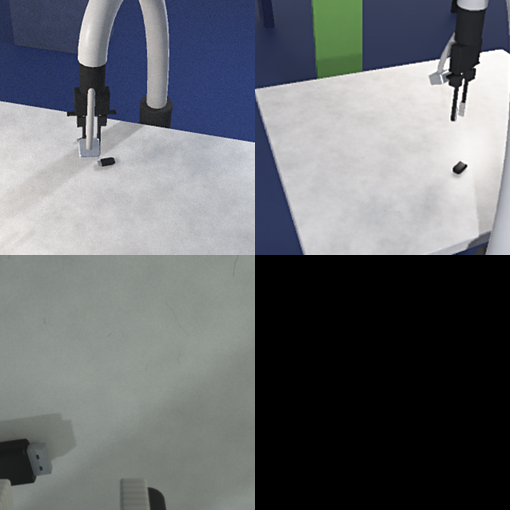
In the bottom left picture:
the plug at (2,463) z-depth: 6.6 inches.
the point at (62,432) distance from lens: 6.9 inches.
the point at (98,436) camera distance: 7.0 inches.
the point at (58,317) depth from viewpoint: 5.9 inches.
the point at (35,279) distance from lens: 5.7 inches.
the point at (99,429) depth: 6.9 inches.
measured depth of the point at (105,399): 6.6 inches.
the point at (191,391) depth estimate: 6.7 inches.
